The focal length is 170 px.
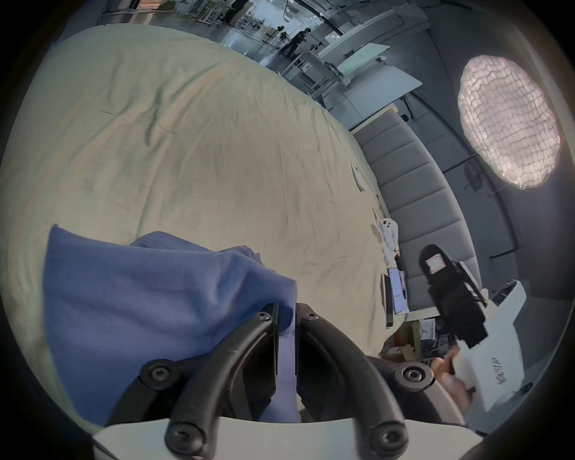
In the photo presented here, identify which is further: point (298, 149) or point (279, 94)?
point (279, 94)

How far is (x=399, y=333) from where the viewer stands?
137.8 centimetres

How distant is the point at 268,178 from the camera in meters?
0.272

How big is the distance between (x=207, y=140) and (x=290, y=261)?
21.7 cm

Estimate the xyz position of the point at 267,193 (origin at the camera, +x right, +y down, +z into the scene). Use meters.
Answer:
(-0.031, -0.057, 0.259)

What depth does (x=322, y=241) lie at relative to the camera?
307 millimetres

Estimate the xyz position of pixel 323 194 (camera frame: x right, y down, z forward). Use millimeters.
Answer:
(83, -83, 379)

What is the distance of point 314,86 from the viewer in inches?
132.87

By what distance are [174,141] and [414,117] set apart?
9.825m

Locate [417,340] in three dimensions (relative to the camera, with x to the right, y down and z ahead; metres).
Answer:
(1.381, 1.171, 1.216)

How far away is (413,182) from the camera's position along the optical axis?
25.87 inches

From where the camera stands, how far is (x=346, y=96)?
2.577 meters

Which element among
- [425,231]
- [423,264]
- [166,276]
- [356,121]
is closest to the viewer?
[166,276]

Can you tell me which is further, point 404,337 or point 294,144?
point 404,337

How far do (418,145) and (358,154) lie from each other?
0.347 m

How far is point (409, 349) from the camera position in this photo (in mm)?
981

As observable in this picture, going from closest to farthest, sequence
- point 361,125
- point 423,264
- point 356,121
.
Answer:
point 423,264
point 361,125
point 356,121

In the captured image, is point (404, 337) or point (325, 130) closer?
point (325, 130)

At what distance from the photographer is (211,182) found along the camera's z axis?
197 mm

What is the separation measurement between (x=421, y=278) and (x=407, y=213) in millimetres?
306

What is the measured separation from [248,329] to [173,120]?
11.08 inches

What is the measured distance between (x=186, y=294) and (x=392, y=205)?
34.54 inches

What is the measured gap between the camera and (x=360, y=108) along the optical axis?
2.218 meters
